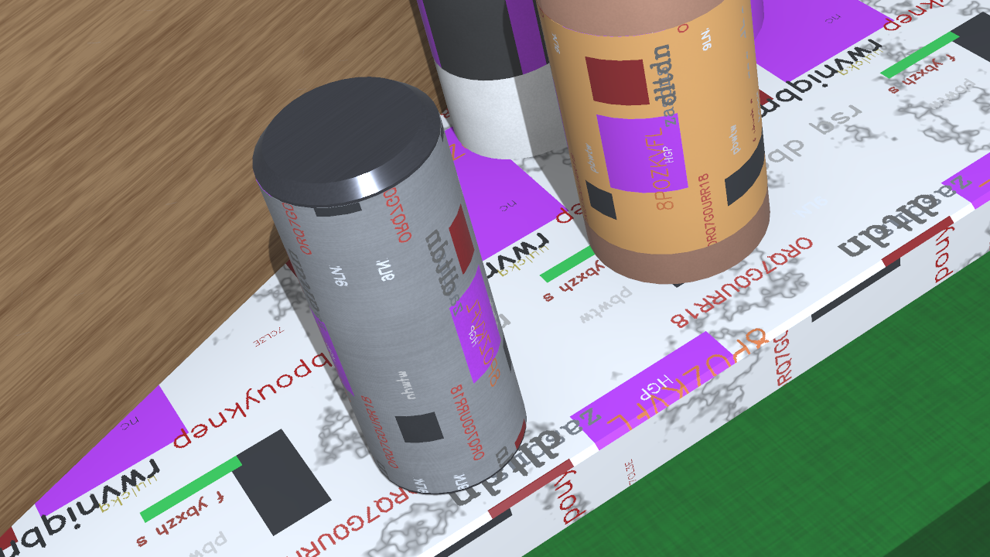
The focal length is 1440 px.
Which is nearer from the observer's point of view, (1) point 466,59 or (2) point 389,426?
(2) point 389,426

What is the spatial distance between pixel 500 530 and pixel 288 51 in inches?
7.58

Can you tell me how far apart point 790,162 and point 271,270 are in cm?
20.3

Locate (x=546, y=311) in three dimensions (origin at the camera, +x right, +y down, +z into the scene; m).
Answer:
(0.018, 0.012, 0.514)

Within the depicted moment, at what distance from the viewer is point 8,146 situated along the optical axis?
1.456ft

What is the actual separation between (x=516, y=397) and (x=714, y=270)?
0.10m

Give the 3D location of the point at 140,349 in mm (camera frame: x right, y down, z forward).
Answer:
(-127, 25, 515)

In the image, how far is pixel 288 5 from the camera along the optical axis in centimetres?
51.9

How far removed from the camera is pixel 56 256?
47.2cm

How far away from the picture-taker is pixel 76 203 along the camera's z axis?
1.546 ft

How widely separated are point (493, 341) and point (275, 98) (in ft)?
0.49

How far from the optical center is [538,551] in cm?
120.7

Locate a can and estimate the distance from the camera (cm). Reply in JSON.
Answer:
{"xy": [394, 279], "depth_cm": 39.4}

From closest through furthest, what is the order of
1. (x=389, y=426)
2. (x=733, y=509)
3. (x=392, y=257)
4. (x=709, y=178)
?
(x=392, y=257), (x=389, y=426), (x=709, y=178), (x=733, y=509)

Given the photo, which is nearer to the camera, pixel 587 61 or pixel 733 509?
pixel 587 61

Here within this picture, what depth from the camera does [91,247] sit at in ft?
1.58

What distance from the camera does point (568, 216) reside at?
0.55 metres

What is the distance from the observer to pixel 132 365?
0.51 meters
